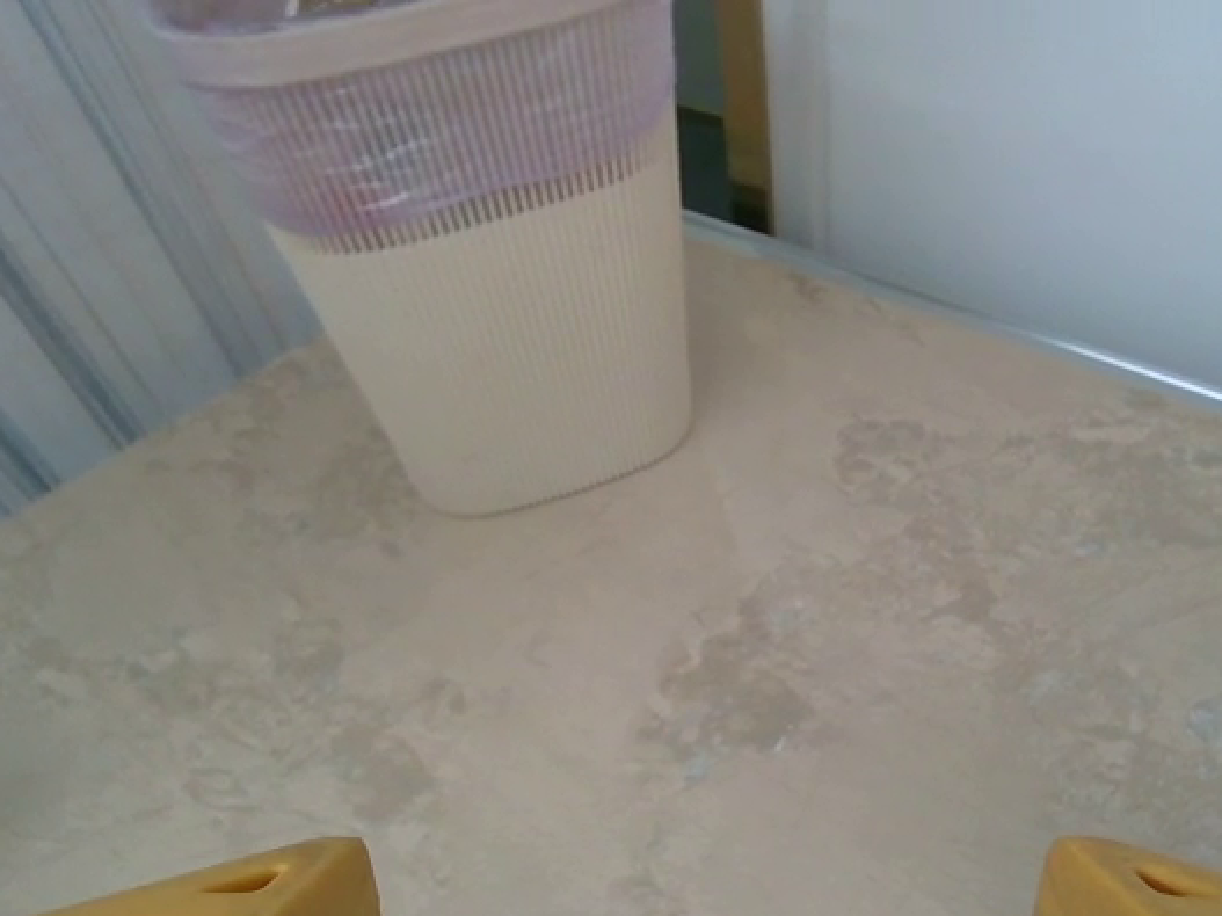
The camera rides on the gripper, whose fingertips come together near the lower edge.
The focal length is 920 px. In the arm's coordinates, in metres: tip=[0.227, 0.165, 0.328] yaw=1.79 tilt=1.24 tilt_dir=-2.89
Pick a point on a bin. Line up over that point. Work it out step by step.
Bin: pixel (460, 163)
Spot straight below the gripper: below the image
Error right in the image: about -0.123 m
Error up in the image: about 0.385 m
Image right, in the arm's axes = (cos(yaw), sin(yaw)) = (cos(1.79), sin(1.79)) = (-0.217, 0.976)
Image up, in the arm's axes = (-sin(yaw), cos(yaw)) = (-0.976, -0.217)
Move = error right * image right + error up * image up = -0.123 * (-0.217, 0.976) + 0.385 * (-0.976, -0.217) = (-0.349, -0.204) m
New position = tip + move = (0.227, 0.165) + (-0.349, -0.204) = (-0.122, -0.039) m
Length of the move = sqrt((-0.349)^2 + (-0.204)^2) = 0.404 m
Lined up to begin with (within 0.02 m)? 0.404 >= 0.02, so no
